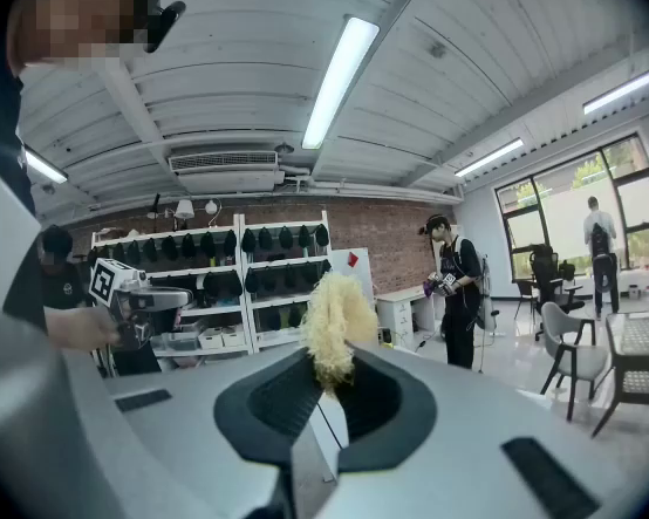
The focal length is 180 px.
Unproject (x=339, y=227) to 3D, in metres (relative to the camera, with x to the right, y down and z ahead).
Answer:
(0.238, -0.517, 2.834)

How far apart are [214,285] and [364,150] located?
2.57 meters

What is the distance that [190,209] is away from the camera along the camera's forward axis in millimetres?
1670

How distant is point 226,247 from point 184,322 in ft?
3.21

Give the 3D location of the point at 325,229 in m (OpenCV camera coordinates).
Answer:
(0.006, -0.348, 1.988)

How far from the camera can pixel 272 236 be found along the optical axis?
2135 mm

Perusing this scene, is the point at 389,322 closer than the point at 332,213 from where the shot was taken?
Yes

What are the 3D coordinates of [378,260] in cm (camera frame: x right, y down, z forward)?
(95.4, 2.4, 300.7)

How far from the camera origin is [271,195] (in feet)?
7.96

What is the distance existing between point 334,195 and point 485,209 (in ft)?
11.72

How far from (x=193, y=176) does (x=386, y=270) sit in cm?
319.4

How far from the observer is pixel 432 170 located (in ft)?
8.10

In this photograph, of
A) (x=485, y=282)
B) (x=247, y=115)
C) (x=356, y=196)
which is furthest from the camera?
(x=356, y=196)

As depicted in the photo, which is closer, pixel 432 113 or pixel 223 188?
pixel 432 113

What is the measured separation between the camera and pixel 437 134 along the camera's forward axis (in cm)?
182.7

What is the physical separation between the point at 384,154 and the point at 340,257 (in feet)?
5.76

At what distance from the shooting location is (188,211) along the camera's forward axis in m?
1.64

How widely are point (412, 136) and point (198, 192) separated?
120.32 inches

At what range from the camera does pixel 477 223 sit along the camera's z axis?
332.1 centimetres

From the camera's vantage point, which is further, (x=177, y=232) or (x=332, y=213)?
(x=332, y=213)

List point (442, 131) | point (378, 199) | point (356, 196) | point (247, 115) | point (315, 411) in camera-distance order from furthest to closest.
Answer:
1. point (378, 199)
2. point (356, 196)
3. point (442, 131)
4. point (247, 115)
5. point (315, 411)

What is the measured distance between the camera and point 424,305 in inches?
106.26

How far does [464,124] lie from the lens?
157.2 centimetres
